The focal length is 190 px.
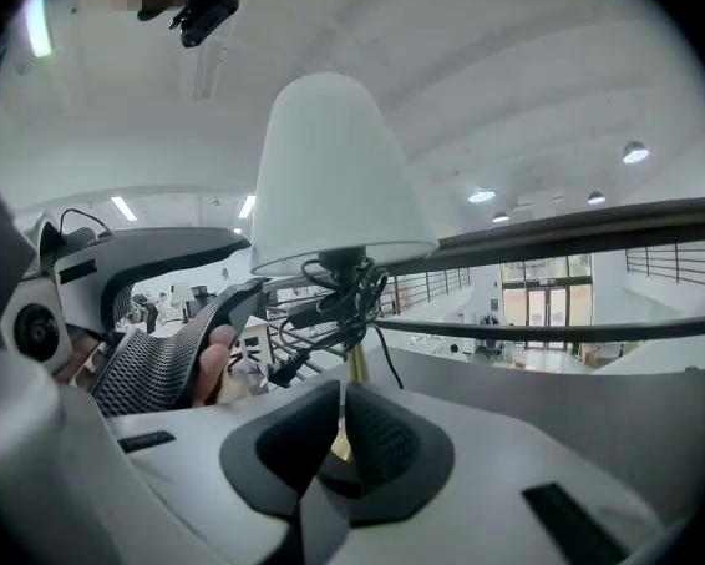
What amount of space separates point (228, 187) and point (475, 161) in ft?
15.162

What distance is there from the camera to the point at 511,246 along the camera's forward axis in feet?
0.984

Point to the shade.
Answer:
(340,172)

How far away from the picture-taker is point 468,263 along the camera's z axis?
1.250ft

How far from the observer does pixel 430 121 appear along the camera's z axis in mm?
2450

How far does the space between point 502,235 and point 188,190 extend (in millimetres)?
2413

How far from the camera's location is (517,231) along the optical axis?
290 millimetres

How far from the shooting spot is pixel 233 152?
1622 mm

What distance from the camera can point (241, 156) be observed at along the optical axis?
1686 mm

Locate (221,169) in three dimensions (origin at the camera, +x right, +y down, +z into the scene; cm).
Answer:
(-137.7, -120.7, 156.0)

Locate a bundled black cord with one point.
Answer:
[340, 293]

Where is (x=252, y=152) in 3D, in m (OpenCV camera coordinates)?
(-1.146, -1.505, 1.763)

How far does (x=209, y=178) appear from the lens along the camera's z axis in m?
1.496

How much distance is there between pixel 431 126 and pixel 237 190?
3.201m

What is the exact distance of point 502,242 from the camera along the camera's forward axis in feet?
1.022
